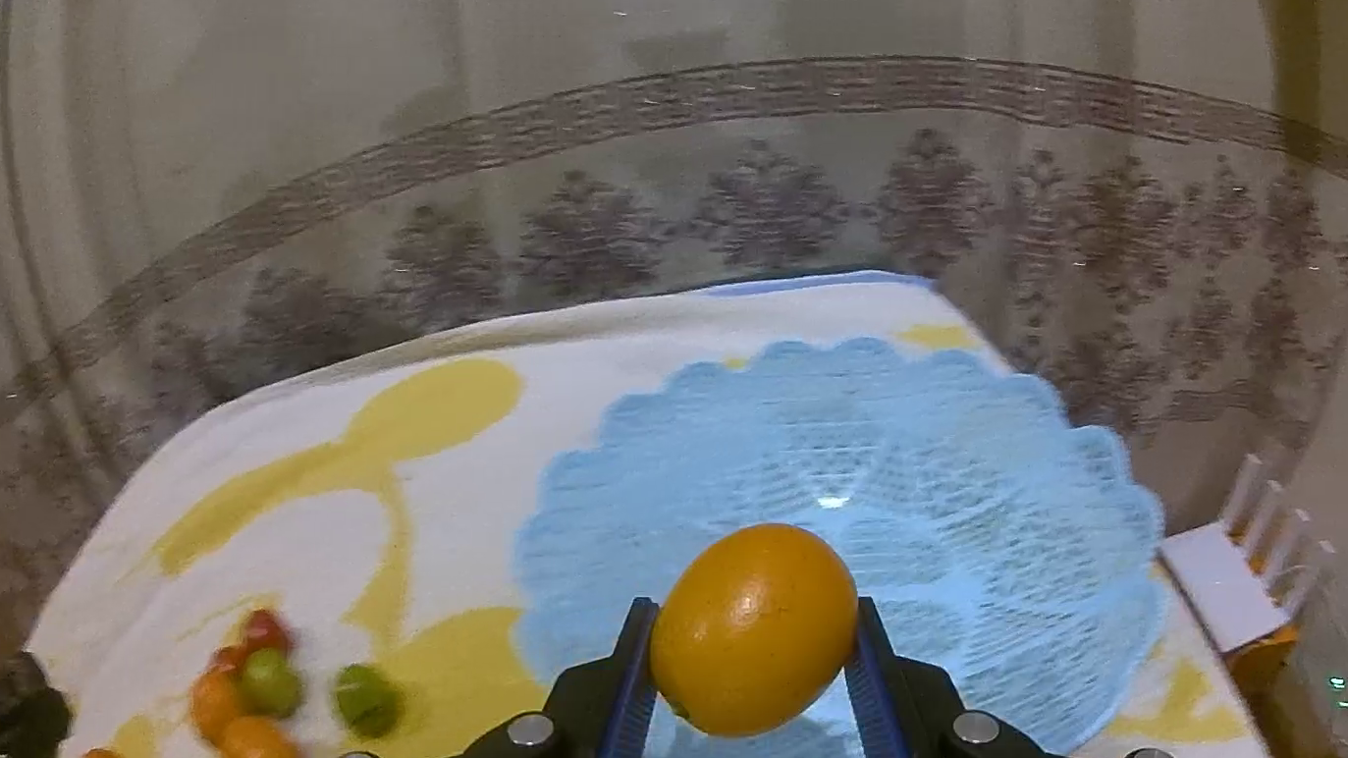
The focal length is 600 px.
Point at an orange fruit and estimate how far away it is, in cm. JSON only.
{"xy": [752, 634], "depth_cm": 9.9}
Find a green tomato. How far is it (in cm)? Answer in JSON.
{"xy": [364, 696], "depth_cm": 18.8}
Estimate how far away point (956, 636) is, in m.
0.20
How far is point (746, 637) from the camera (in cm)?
9.8
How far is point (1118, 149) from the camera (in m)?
0.39
